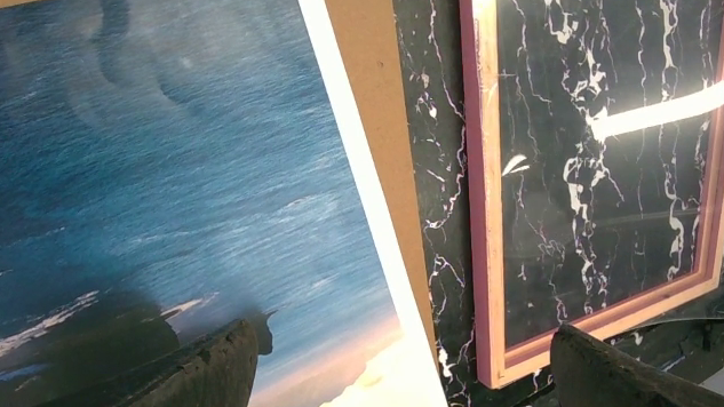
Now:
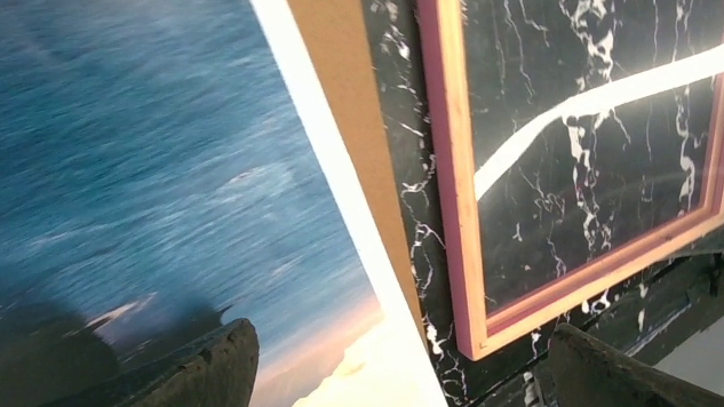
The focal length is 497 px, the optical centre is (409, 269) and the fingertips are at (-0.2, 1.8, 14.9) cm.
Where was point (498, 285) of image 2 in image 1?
[508, 318]
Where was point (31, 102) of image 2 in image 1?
[149, 132]
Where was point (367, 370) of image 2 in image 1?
[384, 384]
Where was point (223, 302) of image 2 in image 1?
[270, 307]
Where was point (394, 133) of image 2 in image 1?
[420, 177]
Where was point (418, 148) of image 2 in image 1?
[439, 191]
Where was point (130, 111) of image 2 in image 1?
[219, 144]
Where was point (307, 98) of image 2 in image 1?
[353, 144]
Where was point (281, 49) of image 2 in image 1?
[338, 105]
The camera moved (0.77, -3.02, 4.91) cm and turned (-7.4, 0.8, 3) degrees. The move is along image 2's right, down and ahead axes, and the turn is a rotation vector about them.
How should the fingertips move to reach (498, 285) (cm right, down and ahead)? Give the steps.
Same point in image 1: (508, 318)
Lens distortion: small
With the camera's turn undone = (508, 318) rotated by (7.4, -0.8, -3) degrees = (501, 249)
Parallax in y = 249 - 285 = -36 px
Pixels from centre = 249 - 269 = -20 px
Depth = (focal length × move down - pixels from centre × move ahead) / parallax = (497 × (-3.02) - (-20) × 4.91) / (-36) = (-1500.94 - (-98.2)) / (-36) = -1402.74 / (-36) = 39.0 cm
Right of the camera = (x - centre x) × depth / focal length = (498 - 409) × 39.0 / 497 = 7.0 cm
Down from the camera = (y - centre y) × depth / focal length = (285 - 269) × 39.0 / 497 = 1.3 cm
Offset = (right, down, depth) - fingertips = (7.0, 1.3, 39.0) - (-0.2, 1.8, 14.9) = (7.2, -0.5, 24.1) cm
Would closing now pinch that exact spot? no
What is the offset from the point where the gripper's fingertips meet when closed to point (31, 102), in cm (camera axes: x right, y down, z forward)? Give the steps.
Same point in image 1: (149, 132)
Lens distortion: small
With the camera's turn undone = (149, 132) rotated by (7.4, -0.8, -3) degrees = (119, 74)
Parallax in x = 119 - 31 = 88 px
Pixels from centre = 119 - 409 = -290 px
Depth = (focal length × move right - pixels from centre × move ahead) / parallax = (497 × 0.77 - (-290) × 4.91) / 88 = (382.69 - (-1423.9)) / 88 = 1806.59 / 88 = 20.5 cm
Right of the camera ≈ -15.9 cm
Down from the camera ≈ -7.0 cm
Offset = (right, down, depth) - fingertips = (-15.9, -7.0, 20.5) - (-0.2, 1.8, 14.9) = (-15.7, -8.8, 5.6) cm
Would closing now pinch that exact spot? no
